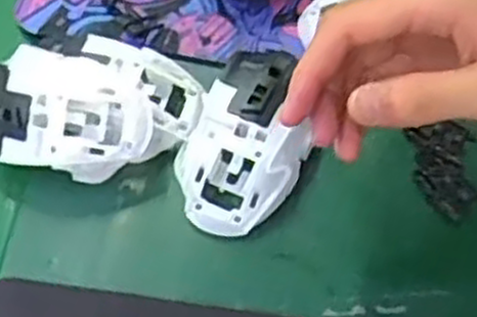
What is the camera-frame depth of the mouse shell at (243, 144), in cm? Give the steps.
Edges: (291, 55), (204, 233)
Real size parallel to the image plane: about 11.2 cm
Size in the image = sqrt((291 - 204)^2 + (233 - 55)^2) = 198 px
Focal length: about 820 px
Distance = focal length * real size / size in the image = 820 * 11.2 / 198 = 46.4 cm
